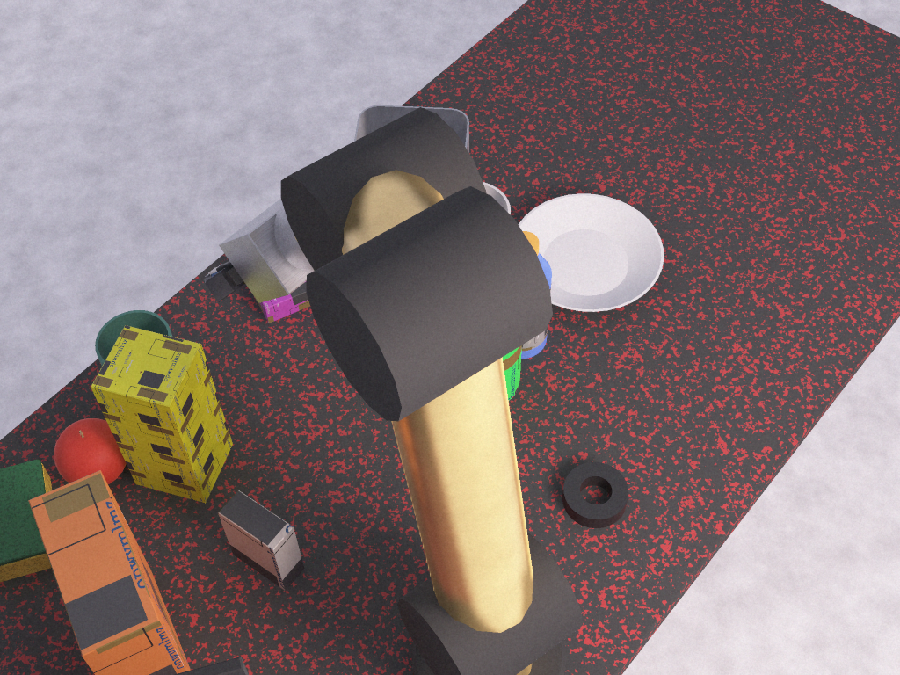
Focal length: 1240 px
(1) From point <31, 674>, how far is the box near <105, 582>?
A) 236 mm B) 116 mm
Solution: A
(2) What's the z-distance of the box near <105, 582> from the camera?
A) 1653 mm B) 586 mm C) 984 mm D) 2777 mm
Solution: C
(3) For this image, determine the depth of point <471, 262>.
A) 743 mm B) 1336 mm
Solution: A
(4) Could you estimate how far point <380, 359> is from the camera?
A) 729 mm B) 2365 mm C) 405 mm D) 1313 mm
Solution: A
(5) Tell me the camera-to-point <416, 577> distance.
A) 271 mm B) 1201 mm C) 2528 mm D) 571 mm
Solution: B
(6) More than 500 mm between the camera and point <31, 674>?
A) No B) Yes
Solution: B
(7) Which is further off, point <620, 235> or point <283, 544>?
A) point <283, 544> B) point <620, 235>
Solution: B
